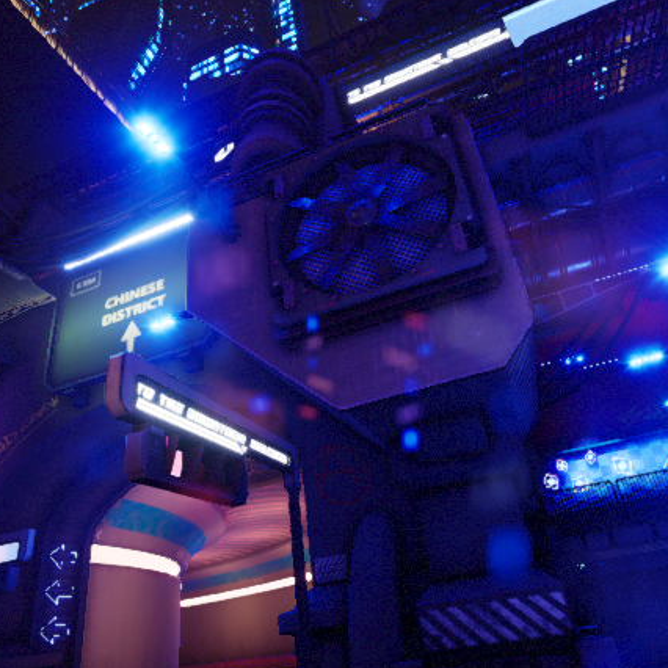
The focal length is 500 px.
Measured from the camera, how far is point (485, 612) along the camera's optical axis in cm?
930

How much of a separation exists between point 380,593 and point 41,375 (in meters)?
16.9

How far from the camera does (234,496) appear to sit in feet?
27.1

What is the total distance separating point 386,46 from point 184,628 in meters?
65.3

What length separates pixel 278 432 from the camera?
1855 cm

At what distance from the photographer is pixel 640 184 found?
1106cm

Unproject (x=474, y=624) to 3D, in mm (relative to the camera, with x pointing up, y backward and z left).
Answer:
(-5699, -9272, -2750)

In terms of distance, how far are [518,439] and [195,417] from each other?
6.75m

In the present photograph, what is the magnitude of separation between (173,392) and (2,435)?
1690 centimetres

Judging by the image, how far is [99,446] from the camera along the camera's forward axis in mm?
21052

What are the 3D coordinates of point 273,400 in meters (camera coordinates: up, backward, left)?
(-2.20, -16.16, 1.92)

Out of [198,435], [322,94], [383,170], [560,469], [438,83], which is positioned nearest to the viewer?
[198,435]

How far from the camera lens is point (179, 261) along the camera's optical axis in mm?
19835

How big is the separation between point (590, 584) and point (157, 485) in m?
17.6

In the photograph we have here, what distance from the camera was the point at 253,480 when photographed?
27387mm

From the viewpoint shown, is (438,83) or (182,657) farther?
(182,657)

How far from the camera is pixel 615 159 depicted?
1159 centimetres

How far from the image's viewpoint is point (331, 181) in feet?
37.8

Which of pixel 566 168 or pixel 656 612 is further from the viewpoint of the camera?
pixel 656 612

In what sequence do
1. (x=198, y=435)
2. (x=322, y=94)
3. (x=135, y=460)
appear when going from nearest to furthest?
(x=135, y=460) → (x=198, y=435) → (x=322, y=94)

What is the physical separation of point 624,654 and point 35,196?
191 ft

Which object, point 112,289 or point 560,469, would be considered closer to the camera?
point 112,289

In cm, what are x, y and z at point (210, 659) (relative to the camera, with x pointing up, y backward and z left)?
(-3729, -5514, 1401)
